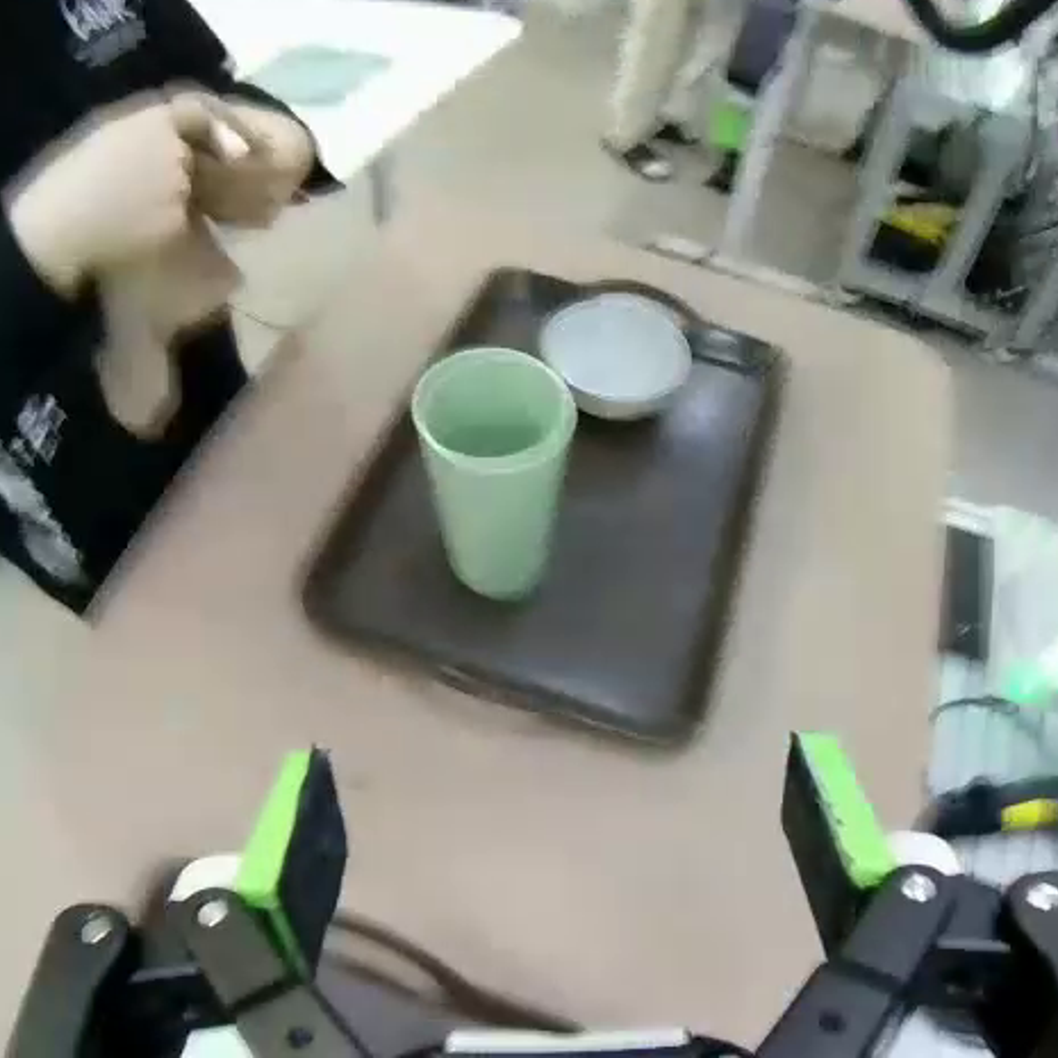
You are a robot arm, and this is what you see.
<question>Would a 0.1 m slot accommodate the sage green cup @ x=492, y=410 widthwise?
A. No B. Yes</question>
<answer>B. Yes</answer>
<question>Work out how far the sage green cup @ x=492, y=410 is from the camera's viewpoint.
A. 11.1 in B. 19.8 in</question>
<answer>B. 19.8 in</answer>
